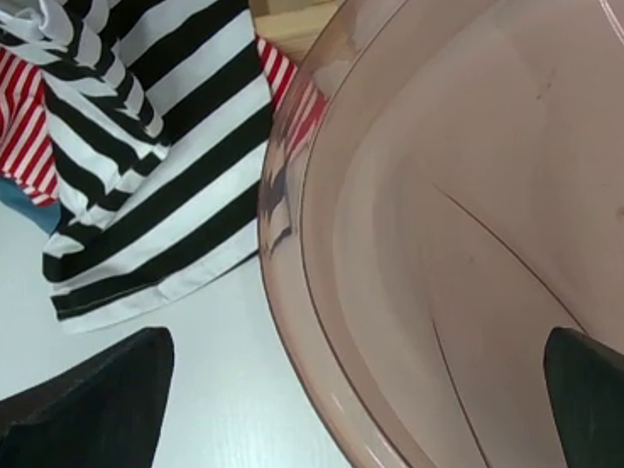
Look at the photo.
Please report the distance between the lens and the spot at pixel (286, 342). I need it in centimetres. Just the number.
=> 33.9
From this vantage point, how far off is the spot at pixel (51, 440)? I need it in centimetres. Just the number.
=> 9.6
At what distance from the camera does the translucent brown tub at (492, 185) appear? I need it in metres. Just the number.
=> 0.433
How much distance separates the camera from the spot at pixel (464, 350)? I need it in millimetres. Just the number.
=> 418
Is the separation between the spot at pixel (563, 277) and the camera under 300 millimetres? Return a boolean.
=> false
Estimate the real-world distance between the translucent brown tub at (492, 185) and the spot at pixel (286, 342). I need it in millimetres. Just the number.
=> 185
